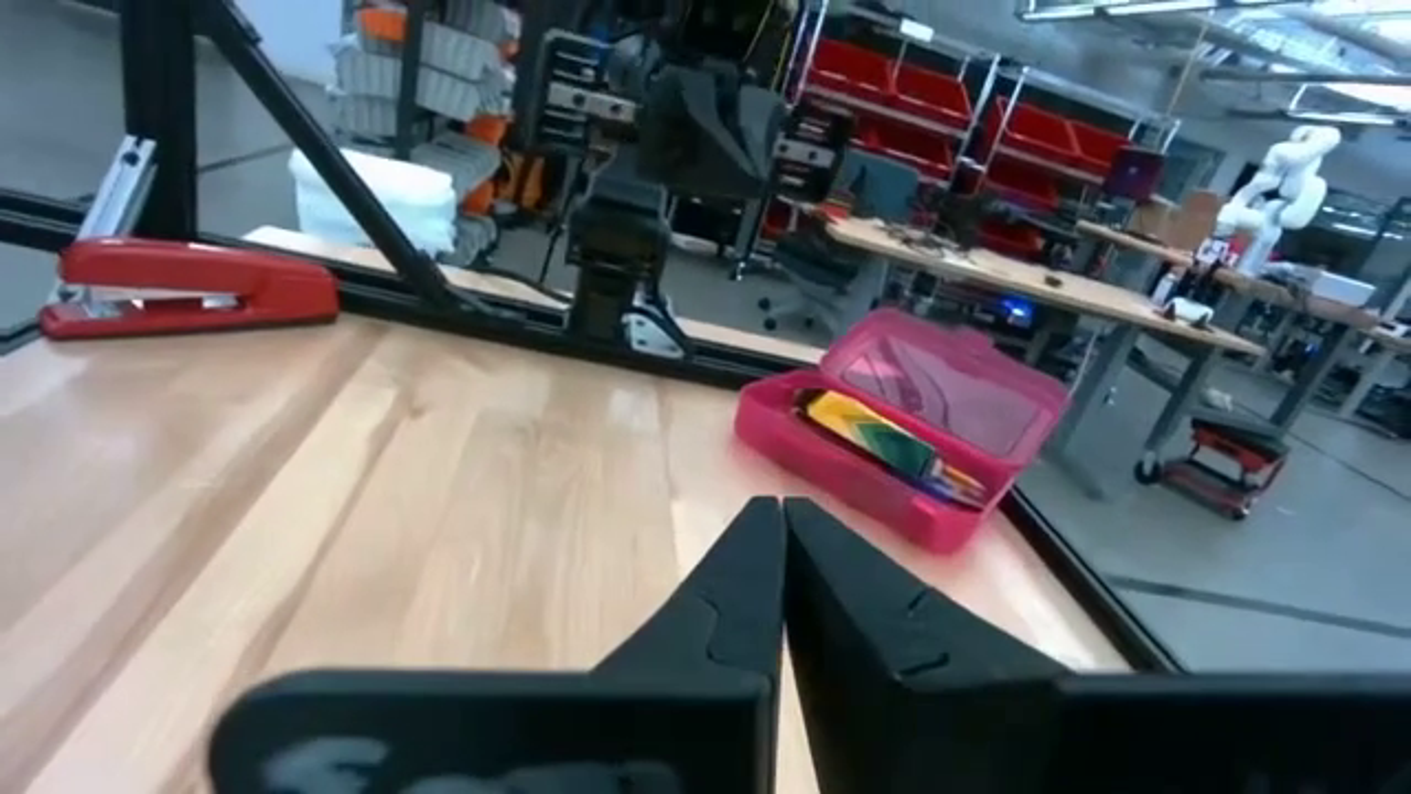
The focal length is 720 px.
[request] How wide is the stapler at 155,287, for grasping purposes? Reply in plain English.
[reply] I'd estimate 6.2 cm.
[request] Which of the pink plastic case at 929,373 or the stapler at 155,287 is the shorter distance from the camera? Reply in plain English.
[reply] The stapler is nearer the lens.
